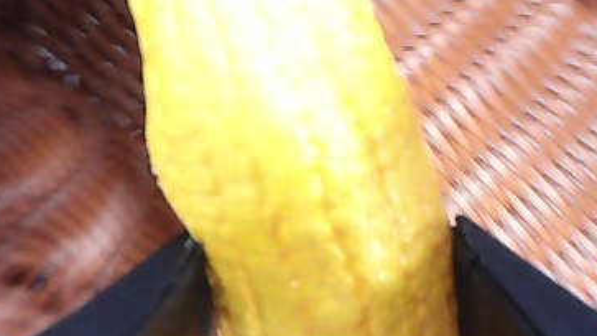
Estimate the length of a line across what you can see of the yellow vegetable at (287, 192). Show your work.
Actual size ≈ 5.1 cm
Edge pixels: (187, 228), (424, 145)
Size in the image = √((424 − 187)² + (228 − 145)²) = 251 px
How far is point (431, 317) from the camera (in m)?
0.149
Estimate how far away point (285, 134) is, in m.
0.133
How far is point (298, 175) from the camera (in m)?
0.134
